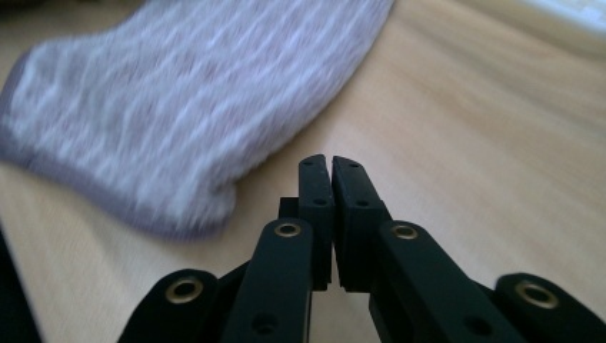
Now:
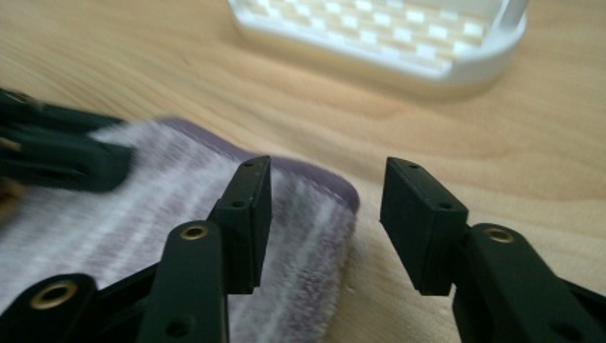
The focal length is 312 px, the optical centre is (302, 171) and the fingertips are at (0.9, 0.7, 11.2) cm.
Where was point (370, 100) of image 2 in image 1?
[525, 42]
